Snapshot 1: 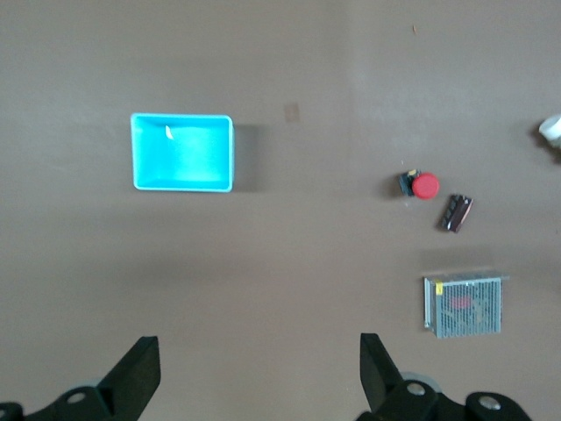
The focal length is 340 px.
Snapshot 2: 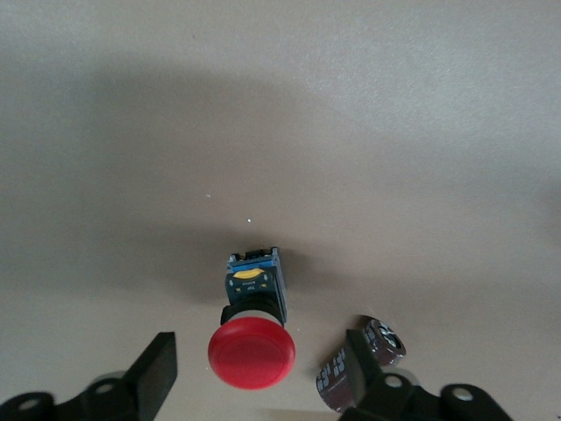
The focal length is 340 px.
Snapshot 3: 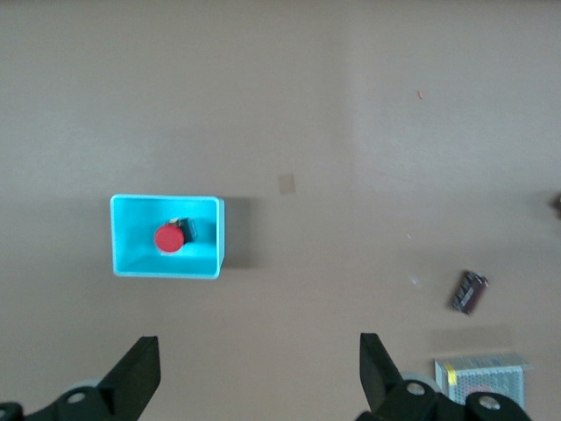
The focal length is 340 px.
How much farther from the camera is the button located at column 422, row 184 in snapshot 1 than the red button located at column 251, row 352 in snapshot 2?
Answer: 13.6 in.
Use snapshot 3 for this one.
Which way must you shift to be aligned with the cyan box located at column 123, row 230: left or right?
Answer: Left.
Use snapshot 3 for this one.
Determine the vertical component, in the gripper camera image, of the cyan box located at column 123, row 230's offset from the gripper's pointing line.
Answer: Up 0.5 in.
